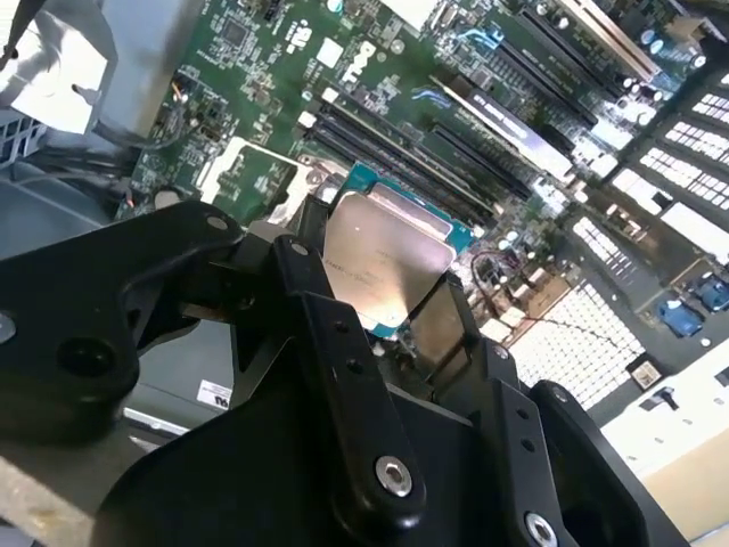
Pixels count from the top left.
Operator: At which pixel can you see a chip, and how far away, in millimetres?
Robot: (x=382, y=256), 140 mm
Operator: Tell me if pixel (x=284, y=219) is nearer to the camera than 500 mm.
Robot: Yes
Operator: From this vantage point, how far off is pixel (x=205, y=114)? Use millimetres.
Robot: 292 mm
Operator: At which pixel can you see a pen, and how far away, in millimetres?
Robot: Can't see any pen
